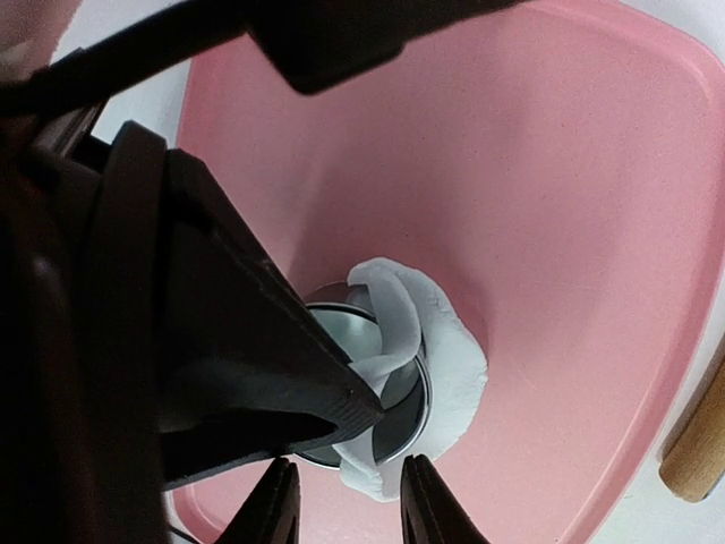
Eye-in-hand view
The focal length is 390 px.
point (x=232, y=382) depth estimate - 5.1 centimeters
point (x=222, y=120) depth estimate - 14.3 centimeters
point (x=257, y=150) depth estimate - 14.3 centimeters
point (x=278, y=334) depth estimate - 6.2 centimeters
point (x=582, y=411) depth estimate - 14.0 centimeters
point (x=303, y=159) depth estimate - 14.1 centimeters
